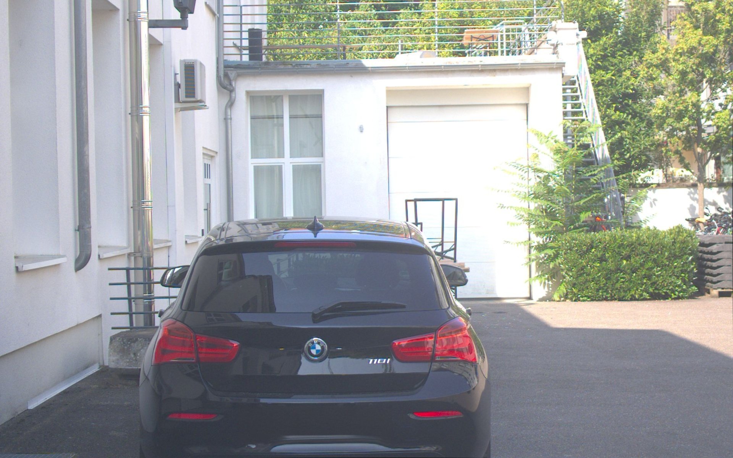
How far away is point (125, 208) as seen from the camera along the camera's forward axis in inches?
521

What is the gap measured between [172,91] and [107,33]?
9.84 ft

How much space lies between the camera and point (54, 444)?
8.35m

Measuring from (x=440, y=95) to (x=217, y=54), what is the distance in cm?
422

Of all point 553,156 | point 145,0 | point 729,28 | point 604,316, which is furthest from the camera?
point 729,28

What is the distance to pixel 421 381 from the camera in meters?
6.02

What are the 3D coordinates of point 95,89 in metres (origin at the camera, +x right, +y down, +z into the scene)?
(-2.27, -1.13, 11.06)

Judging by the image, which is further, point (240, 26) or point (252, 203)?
point (240, 26)

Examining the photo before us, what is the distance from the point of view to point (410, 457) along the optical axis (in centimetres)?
597

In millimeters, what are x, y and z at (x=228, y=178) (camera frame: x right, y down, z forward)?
(-2255, -763, 21672)

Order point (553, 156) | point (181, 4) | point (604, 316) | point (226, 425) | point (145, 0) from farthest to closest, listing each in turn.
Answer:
point (553, 156) > point (604, 316) > point (181, 4) > point (145, 0) > point (226, 425)

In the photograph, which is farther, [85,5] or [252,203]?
[252,203]

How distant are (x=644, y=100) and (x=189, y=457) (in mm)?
28704

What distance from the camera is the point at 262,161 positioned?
2239cm

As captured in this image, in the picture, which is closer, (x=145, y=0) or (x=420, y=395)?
(x=420, y=395)

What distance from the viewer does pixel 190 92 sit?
16.8 metres

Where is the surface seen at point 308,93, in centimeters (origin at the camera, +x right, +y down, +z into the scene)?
(-95, -222, 2237)

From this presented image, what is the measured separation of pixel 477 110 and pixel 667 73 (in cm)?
868

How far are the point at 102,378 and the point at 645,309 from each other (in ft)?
31.5

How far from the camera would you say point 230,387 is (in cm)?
602

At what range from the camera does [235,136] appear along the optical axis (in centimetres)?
2200

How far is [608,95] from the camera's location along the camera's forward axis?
32798 millimetres

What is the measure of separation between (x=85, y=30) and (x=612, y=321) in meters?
8.48
